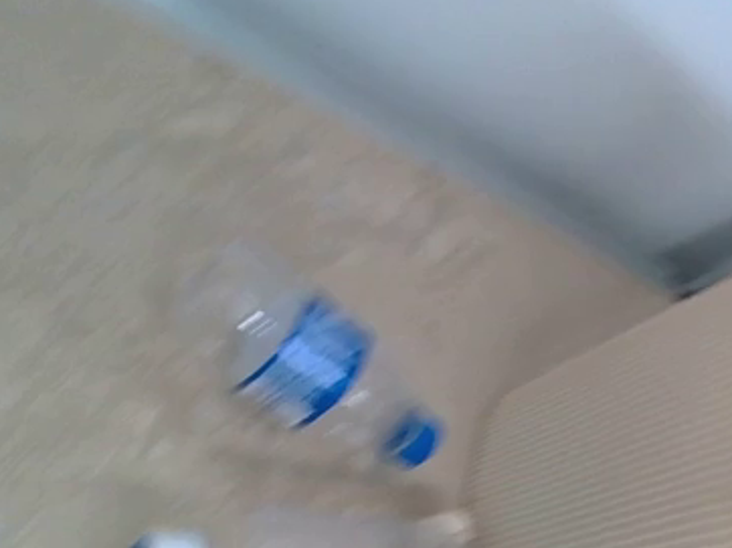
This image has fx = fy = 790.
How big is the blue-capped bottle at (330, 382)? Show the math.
Real span: about 15.6 cm
Edge pixels: (193, 277), (429, 458)
Span in the image = sqrt((429 - 193)^2 + (458 - 277)^2) = 297 px
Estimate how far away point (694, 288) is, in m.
0.864
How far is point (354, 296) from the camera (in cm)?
48.2
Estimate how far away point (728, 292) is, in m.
0.378
